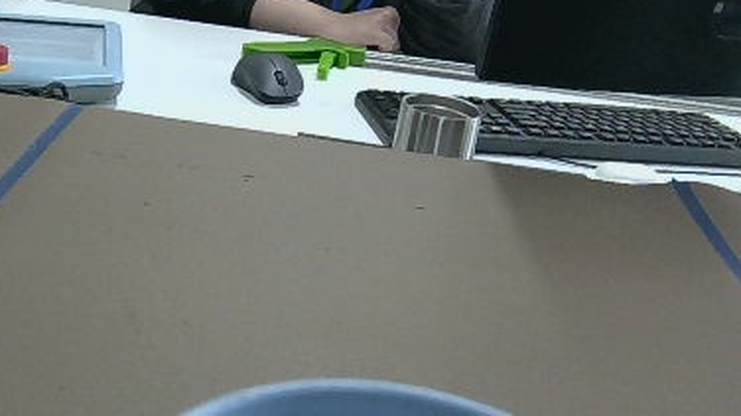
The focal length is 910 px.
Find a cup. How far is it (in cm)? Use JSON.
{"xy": [434, 125], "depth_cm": 63.2}
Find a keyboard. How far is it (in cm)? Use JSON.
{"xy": [517, 127], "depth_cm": 96.0}
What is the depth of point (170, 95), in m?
0.964
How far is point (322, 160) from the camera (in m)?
0.577
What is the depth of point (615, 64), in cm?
68.0
